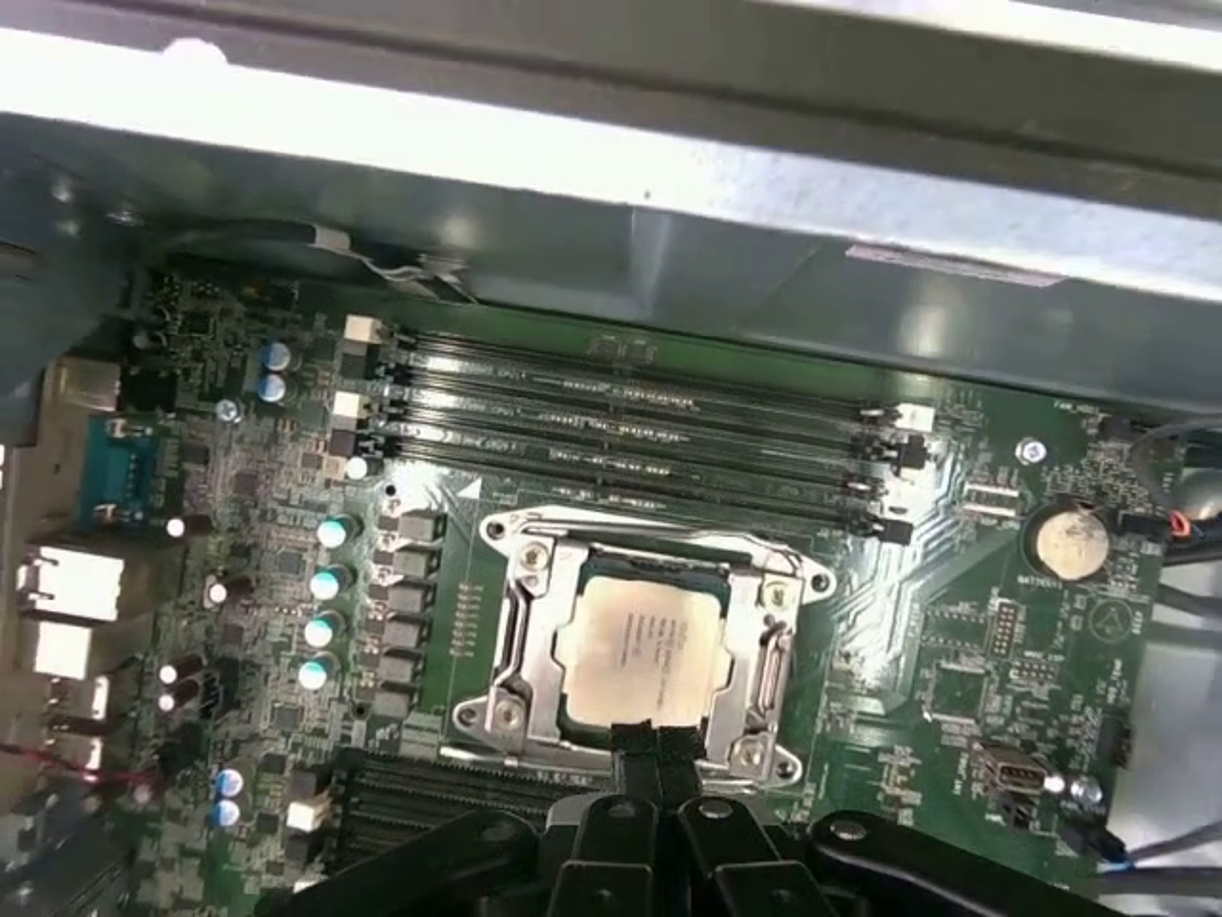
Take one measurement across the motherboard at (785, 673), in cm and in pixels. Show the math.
True size ≈ 28.4 cm
Endpoints: (181, 589), (1127, 721)
Size in pixels = √((1127 - 181)² + (721 - 589)²) = 955 px
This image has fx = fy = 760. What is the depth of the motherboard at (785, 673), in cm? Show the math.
Distance = focal length × true size / size in pixels = 760 × 28.4 / 955 = 22.6 cm
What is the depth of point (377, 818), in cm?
22.4
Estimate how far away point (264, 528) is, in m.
0.22
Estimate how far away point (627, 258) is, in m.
0.16
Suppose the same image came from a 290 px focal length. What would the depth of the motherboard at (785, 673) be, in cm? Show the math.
Distance = focal length × true size / size in pixels = 290 × 28.4 / 955 = 8.6 cm
